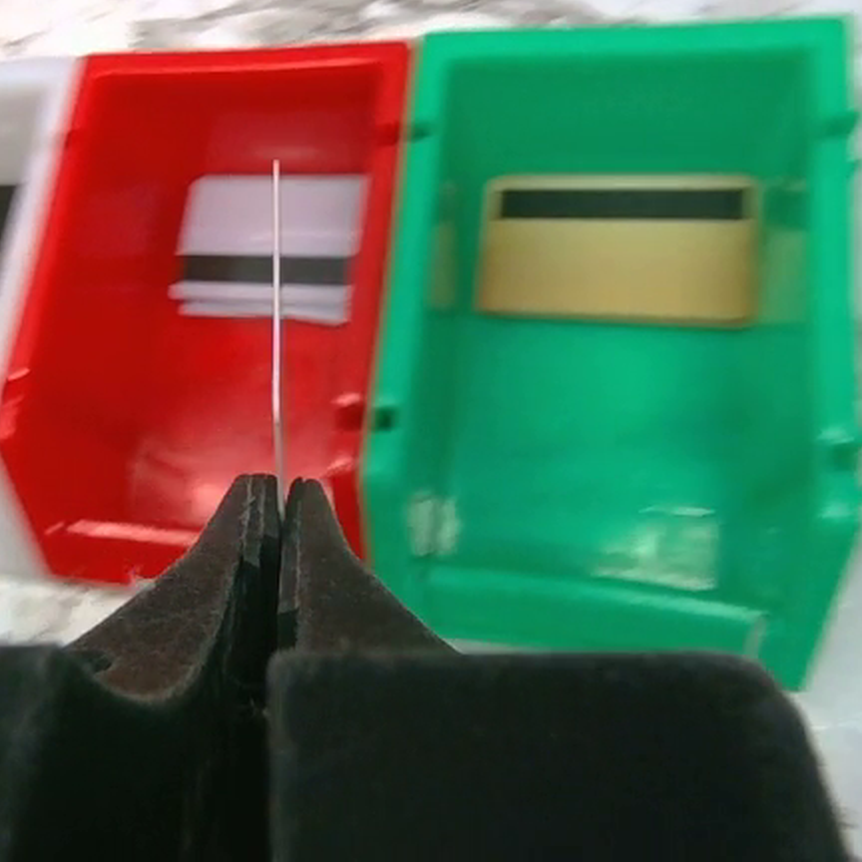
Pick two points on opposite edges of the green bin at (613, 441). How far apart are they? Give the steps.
Actual size ≈ 11.7 cm
Edges: (381, 327), (853, 354)
Apparent size = √((853 − 381)² + (354 − 327)²) = 473 px
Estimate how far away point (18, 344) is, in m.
0.277
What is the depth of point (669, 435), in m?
0.287
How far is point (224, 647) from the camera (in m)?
0.080
